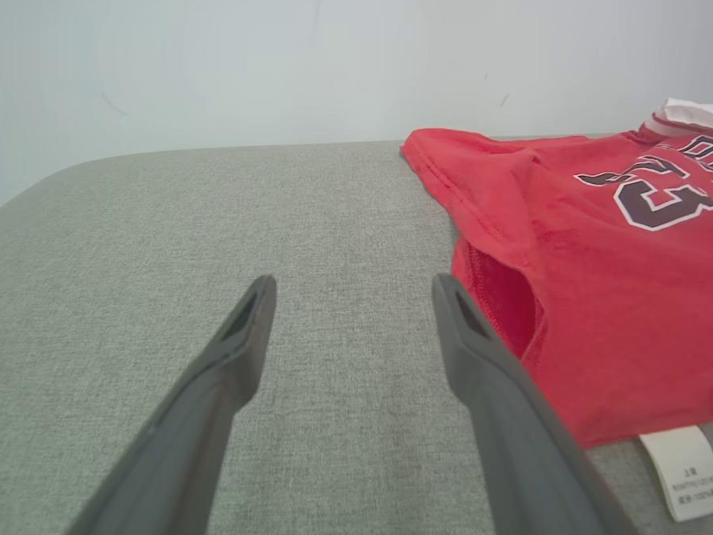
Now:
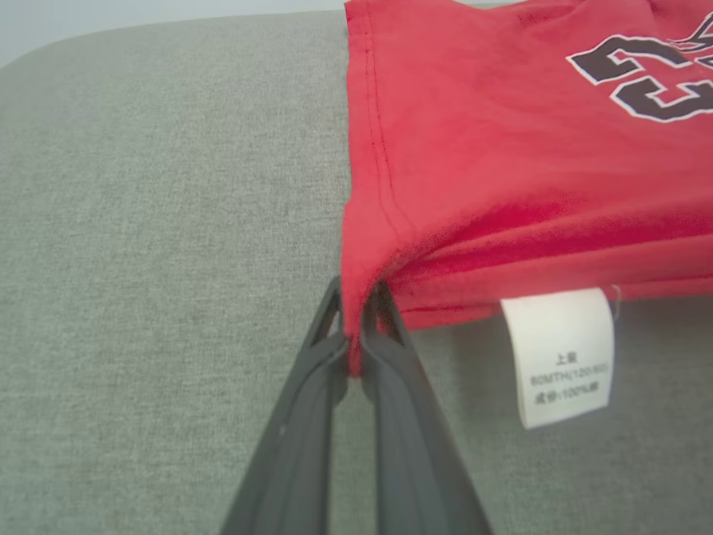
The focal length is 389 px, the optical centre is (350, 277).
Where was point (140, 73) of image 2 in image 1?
[152, 221]
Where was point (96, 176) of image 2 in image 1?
[98, 344]
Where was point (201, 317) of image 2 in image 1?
hidden
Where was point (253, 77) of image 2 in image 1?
[255, 234]
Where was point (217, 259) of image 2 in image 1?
hidden
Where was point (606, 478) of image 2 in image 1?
out of view
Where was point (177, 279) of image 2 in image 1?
hidden
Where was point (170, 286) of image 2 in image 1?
hidden
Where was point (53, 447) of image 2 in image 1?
out of view
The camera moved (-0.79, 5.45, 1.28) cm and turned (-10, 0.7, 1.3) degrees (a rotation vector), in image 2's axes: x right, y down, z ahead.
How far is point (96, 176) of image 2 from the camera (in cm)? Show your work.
Same point in image 1: (98, 344)
Lens distortion: small
Without the rotation = (98, 344) rotated by (10, -0.7, -1.3) degrees = (96, 281)
Disparity in y = 281 - 176 = 105 px
Pixels from centre = 281 - 277 = 4 px
Depth = (focal length · move down - pixels from centre · move ahead) / disparity = (389 · 5.45 - 4 · 1.28) / 105 = (2120.05 - 5.12) / 105 = 2114.93 / 105 = 20.1 cm
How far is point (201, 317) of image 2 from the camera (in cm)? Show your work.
Same point in image 1: hidden, so can't triangulate
Depth by eye ≈ 14.6 cm
